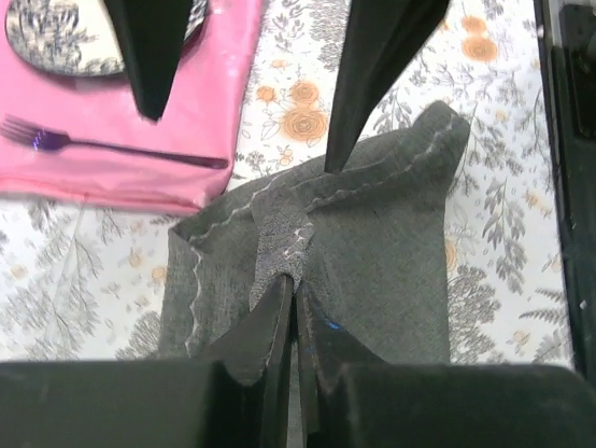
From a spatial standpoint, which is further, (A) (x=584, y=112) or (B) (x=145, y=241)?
(A) (x=584, y=112)

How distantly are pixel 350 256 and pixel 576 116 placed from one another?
0.274m

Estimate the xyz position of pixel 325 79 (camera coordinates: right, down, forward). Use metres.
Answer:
(0.029, -0.150, 0.444)

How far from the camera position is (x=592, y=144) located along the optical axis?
401 mm

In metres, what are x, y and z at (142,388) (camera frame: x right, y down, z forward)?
(-0.012, 0.013, 0.032)

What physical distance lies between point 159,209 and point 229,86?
148mm

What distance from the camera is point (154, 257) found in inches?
13.70

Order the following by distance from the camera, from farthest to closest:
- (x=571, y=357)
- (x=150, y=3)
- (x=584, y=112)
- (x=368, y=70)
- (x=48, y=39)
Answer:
(x=48, y=39)
(x=584, y=112)
(x=571, y=357)
(x=150, y=3)
(x=368, y=70)

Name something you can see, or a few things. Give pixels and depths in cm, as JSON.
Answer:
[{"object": "purple fork", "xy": [91, 144], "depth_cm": 39.9}, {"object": "plate", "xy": [43, 18], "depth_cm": 47.2}]

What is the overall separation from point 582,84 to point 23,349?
0.564m

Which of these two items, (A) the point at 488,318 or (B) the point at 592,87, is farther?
(B) the point at 592,87

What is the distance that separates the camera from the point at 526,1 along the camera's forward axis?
504mm

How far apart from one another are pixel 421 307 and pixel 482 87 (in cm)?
25.3

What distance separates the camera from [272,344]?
0.300ft

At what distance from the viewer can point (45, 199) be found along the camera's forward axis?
375 mm

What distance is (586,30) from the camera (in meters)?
0.467

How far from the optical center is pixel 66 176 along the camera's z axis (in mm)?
365

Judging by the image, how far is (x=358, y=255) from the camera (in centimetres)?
34.7
